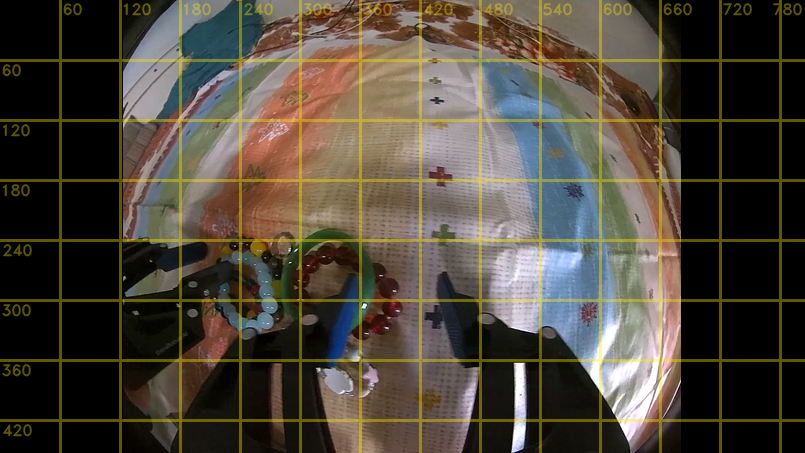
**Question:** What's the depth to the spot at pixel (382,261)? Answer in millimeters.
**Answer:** Around 143 mm.

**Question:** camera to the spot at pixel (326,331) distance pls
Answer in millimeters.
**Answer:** Around 74 mm.

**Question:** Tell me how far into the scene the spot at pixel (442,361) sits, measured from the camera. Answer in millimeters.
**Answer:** Around 116 mm.

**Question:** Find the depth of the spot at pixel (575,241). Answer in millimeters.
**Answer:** Around 144 mm.

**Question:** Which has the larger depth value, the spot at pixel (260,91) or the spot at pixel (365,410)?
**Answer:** The spot at pixel (260,91).

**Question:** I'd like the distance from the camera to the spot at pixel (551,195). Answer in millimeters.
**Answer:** Around 165 mm.

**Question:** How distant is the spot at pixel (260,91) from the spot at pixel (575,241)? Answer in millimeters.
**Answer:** Around 458 mm.

